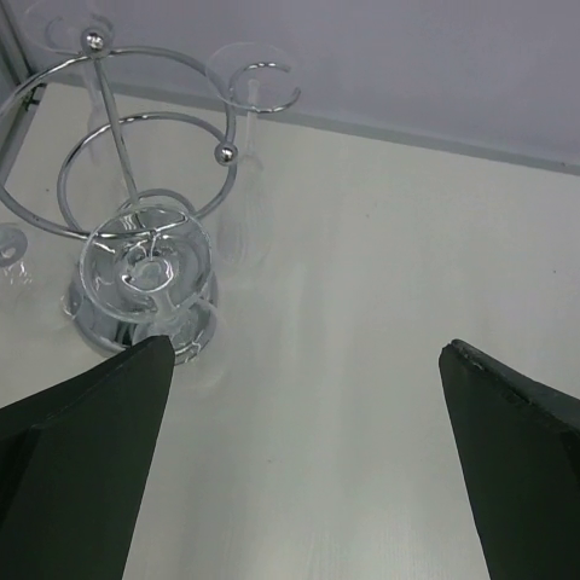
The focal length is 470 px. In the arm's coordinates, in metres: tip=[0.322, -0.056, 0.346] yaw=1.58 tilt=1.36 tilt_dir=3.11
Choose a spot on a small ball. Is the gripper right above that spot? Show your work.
Small ball: at (226, 151)
Spot straight below the gripper: (245, 474)
Gap right in the image ≈ -0.034 m
Gap up in the image ≈ 0.143 m
Image right, in the arm's axes = (cos(yaw), sin(yaw)) = (cos(1.58), sin(1.58)) = (-0.009, 1.000)
Image up, in the arm's axes = (-sin(yaw), cos(yaw)) = (-1.000, -0.009)
Move = gap right × image right + gap up × image up = -0.034 × (-0.009, 1.000) + 0.143 × (-1.000, -0.009) = (-0.143, -0.035) m
Target = tip + move = (0.322, -0.056) + (-0.143, -0.035) = (0.179, -0.091) m
Length of the move = √((-0.143)² + (-0.035)²) = 0.147 m
Lined up (within 0.02 m)? 0.147 ≥ 0.02, so no
